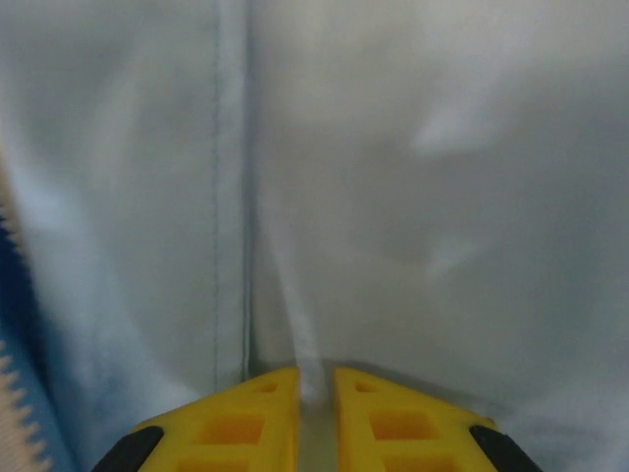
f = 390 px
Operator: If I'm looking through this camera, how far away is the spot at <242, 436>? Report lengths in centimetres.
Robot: The spot at <242, 436> has a depth from the camera of 7.3 cm.
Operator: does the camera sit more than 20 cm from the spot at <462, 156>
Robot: No.
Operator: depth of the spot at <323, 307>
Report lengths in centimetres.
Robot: Along the camera's viewing axis, the spot at <323, 307> is 9.1 cm out.
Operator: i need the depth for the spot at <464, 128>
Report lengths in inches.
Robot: Measured from the camera, the spot at <464, 128> is 3.1 in away.
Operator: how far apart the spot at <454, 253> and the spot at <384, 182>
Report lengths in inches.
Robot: The direct distance between the spot at <454, 253> and the spot at <384, 182> works out to 0.8 in.
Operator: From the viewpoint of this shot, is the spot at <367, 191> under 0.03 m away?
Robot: No.
